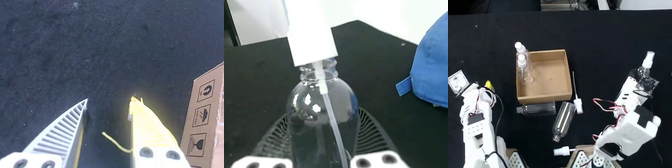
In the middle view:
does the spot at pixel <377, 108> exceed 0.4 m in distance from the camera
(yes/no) no
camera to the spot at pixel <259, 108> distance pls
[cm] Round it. Roughly 19 cm from the viewpoint.
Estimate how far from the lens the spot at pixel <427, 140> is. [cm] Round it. I'd say 16 cm.
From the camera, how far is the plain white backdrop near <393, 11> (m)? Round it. I'd estimate 0.39 m.
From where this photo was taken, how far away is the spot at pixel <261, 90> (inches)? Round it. Estimated at 8 in.
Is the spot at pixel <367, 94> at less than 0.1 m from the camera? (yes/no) no
